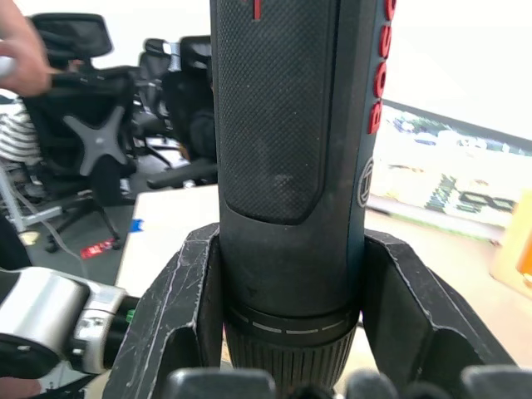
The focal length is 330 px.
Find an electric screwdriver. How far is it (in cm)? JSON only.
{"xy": [300, 66], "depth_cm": 5.6}
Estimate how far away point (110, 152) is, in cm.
129.9
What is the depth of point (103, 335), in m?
0.24
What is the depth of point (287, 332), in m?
0.08
